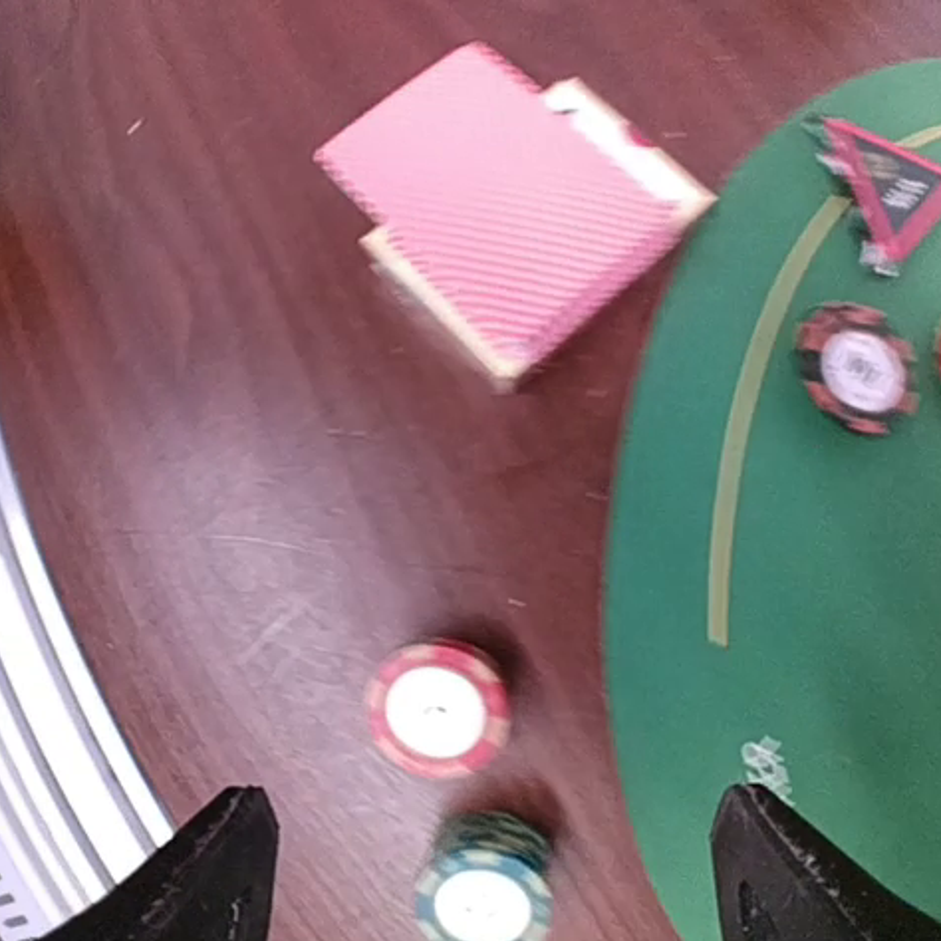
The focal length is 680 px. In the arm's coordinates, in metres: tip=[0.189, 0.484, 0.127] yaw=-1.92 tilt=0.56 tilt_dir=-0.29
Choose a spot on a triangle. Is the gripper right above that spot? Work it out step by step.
Triangle: pixel (904, 193)
Going straight down, the gripper lands at: (507, 713)
Gap right in the picture ≈ 0.151 m
Gap up in the picture ≈ 0.169 m
Picture right, in the arm's axes = (cos(yaw), sin(yaw)) = (cos(-1.92), sin(-1.92)) = (-0.342, -0.940)
Picture up, in the arm's axes = (-sin(yaw), cos(yaw)) = (0.940, -0.342)
Move = gap right · picture right + gap up · picture up = 0.151 · (-0.342, -0.940) + 0.169 · (0.940, -0.342) = (0.107, -0.200) m
New position = tip + move = (0.189, 0.484) + (0.107, -0.200) = (0.296, 0.284) m
Distance to move = √(0.107² + (-0.200)²) = 0.227 m
Lined up (within 0.02 m)? 0.227 ≥ 0.02, so no
